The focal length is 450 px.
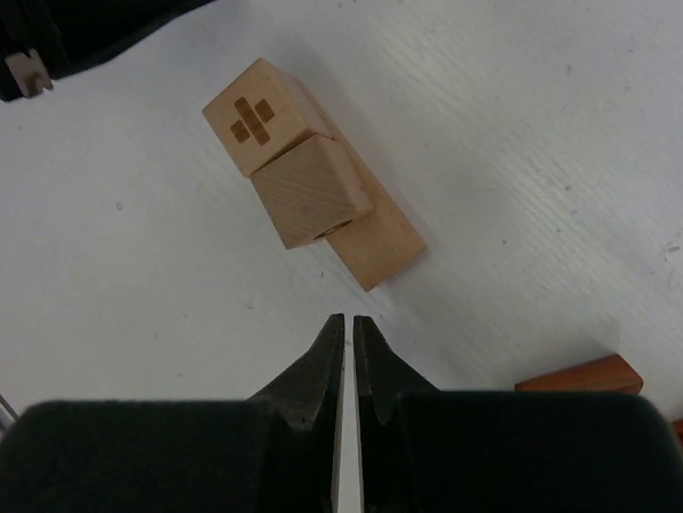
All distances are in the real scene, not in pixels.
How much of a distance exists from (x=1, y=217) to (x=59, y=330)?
7.1 centimetres

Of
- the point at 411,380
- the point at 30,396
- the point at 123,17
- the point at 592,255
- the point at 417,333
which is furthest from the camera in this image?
the point at 30,396

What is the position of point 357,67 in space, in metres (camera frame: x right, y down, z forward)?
(0.007, -0.078, 0.185)

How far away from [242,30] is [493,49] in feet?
0.352

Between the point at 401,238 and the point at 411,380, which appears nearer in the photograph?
the point at 411,380

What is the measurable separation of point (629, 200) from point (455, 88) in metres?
0.078

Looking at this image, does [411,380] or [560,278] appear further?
[560,278]

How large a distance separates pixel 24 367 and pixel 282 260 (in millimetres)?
178

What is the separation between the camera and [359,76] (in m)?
0.185

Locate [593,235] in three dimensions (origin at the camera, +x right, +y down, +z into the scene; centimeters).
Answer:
(9.6, -0.8, 16.6)

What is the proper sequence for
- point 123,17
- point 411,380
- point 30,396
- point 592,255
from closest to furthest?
point 411,380, point 123,17, point 592,255, point 30,396

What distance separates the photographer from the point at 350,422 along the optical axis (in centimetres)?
20.5

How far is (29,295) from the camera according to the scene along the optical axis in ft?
0.835

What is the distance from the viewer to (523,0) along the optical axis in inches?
6.44

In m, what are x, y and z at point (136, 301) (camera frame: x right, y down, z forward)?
(-0.105, 0.023, 0.233)

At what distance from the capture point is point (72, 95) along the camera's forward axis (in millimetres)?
229

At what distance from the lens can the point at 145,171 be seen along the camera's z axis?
0.221 m

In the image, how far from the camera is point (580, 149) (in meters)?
0.164

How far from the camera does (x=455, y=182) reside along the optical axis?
17.9 cm

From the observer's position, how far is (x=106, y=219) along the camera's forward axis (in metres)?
0.232

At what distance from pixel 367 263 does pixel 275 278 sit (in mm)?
51

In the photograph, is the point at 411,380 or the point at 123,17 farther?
the point at 123,17

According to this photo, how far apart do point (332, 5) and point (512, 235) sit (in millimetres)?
119
